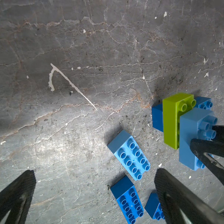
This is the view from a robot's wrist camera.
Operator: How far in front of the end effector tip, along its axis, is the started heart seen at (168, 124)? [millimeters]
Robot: 75 millimeters more.
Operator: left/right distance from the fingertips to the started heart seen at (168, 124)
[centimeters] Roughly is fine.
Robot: Around 10 centimeters right.
